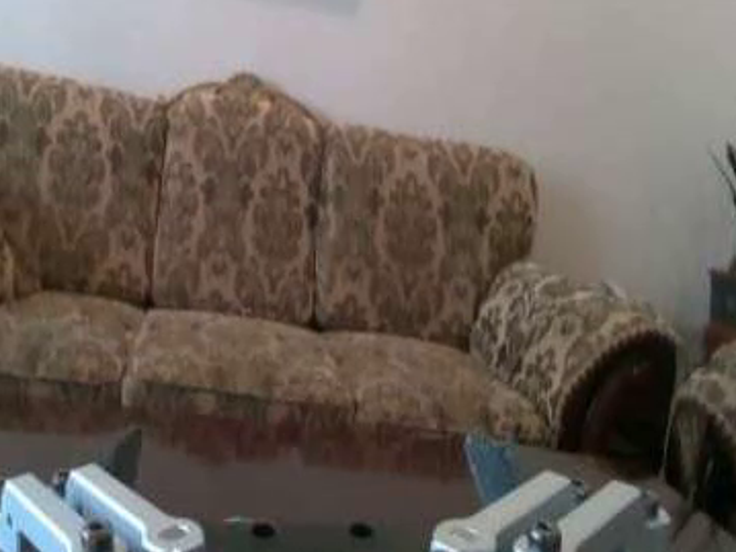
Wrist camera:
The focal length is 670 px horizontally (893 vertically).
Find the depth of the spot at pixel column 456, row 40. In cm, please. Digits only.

263.8

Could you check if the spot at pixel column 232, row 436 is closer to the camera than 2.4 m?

yes

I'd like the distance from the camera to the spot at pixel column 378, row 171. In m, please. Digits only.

2.300

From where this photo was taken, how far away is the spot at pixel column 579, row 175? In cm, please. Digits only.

281.4

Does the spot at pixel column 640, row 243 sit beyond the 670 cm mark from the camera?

no

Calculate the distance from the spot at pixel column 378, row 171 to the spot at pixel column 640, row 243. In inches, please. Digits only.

48.6

